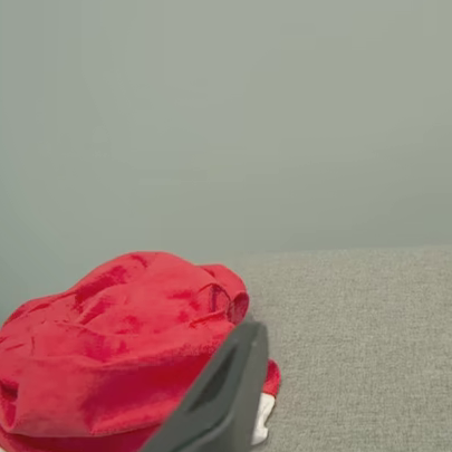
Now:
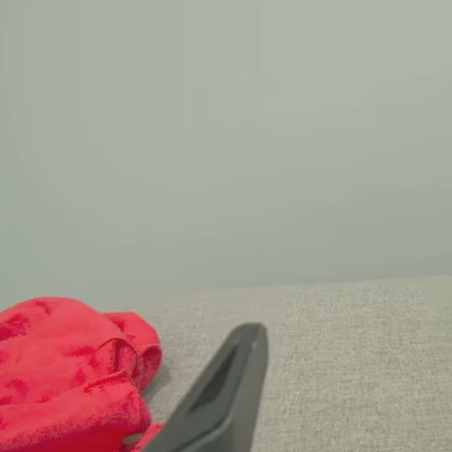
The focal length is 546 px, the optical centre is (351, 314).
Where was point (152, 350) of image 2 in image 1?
[241, 297]
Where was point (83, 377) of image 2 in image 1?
[186, 316]
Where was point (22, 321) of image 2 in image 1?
[122, 272]
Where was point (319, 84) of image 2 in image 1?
[378, 59]
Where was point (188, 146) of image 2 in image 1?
[251, 120]
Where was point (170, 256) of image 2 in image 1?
[231, 226]
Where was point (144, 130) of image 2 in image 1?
[211, 104]
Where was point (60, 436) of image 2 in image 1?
[175, 361]
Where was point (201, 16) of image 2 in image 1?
out of view
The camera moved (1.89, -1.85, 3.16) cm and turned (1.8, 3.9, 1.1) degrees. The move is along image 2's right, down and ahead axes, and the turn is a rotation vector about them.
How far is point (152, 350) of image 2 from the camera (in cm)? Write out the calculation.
In image 1: (241, 297)
Lens distortion: small
With the camera's turn undone = (241, 297) rotated by (-1.8, -3.9, -1.1) degrees = (202, 317)
Disparity in x = 202 - 152 = 50 px
Pixels from centre = 202 - 351 = -149 px
Depth = (focal length * move right - pixels from centre * move ahead) / disparity = (546 * 1.89 - (-149) * 3.16) / 50 = (1031.94 - (-470.84)) / 50 = 1502.78 / 50 = 30.1 cm
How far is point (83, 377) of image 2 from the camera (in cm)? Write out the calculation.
In image 1: (186, 316)
Lens distortion: small
With the camera's turn undone = (186, 316) rotated by (-1.8, -3.9, -1.1) degrees = (145, 337)
Disparity in x = 145 - 83 = 62 px
Pixels from centre = 145 - 351 = -206 px
Depth = (focal length * move right - pixels from centre * move ahead) / disparity = (546 * 1.89 - (-206) * 3.16) / 62 = (1031.94 - (-650.96)) / 62 = 1682.9 / 62 = 27.1 cm
